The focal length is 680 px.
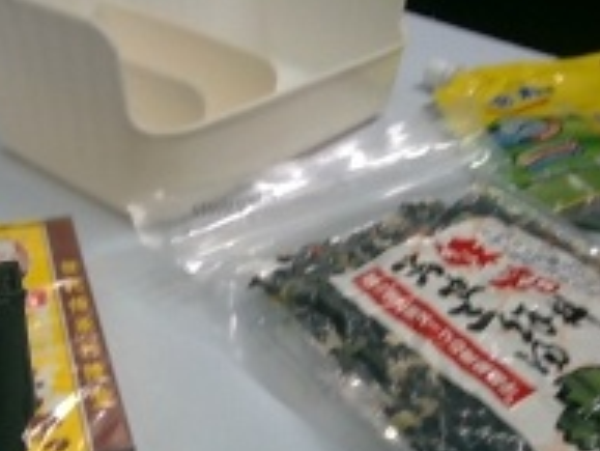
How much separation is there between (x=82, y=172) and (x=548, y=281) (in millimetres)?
207

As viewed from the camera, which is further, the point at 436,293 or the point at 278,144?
the point at 278,144

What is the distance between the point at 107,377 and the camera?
0.647 feet

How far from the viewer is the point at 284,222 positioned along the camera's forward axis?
0.322 metres

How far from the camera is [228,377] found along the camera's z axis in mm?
233

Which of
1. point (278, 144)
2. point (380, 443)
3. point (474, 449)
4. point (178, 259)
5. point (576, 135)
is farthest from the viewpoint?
point (576, 135)

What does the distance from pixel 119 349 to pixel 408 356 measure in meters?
0.103

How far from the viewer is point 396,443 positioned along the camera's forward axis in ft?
0.664

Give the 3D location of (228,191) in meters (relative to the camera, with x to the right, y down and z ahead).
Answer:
(-0.035, -0.016, 0.331)

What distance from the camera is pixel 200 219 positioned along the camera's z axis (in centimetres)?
31.7

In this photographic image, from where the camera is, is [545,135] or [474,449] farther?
[545,135]

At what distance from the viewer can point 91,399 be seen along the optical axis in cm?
18.9

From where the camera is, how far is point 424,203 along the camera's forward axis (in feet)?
1.058

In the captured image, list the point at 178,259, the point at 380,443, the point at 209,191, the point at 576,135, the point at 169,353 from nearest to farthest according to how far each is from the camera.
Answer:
1. the point at 380,443
2. the point at 169,353
3. the point at 178,259
4. the point at 209,191
5. the point at 576,135

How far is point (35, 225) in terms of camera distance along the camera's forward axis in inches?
10.26

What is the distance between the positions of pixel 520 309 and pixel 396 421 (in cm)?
6.9

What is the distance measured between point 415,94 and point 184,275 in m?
0.266

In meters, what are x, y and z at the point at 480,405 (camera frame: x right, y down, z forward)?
(0.055, 0.055, 0.205)

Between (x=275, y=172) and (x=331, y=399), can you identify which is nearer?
(x=331, y=399)

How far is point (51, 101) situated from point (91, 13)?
10.7 cm

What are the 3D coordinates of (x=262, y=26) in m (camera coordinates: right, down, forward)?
(-0.027, -0.141, 0.489)

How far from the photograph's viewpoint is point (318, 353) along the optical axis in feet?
0.775

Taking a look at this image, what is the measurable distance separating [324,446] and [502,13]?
0.662 metres
